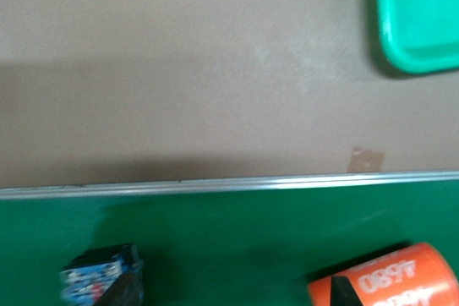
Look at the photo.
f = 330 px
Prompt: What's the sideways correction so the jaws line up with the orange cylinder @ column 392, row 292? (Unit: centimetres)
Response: right by 9.1

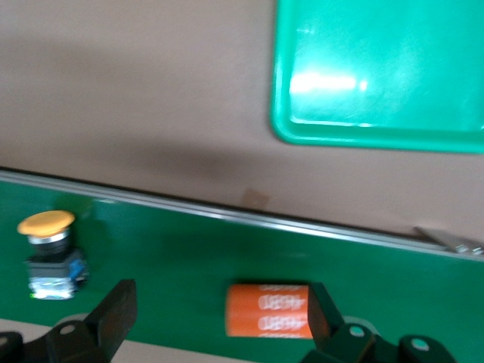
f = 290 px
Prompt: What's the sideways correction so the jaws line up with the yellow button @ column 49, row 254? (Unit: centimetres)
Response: left by 16.4

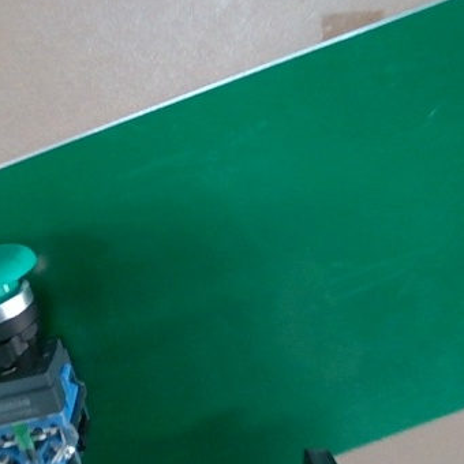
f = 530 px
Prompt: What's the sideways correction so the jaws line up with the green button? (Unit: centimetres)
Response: left by 5.0

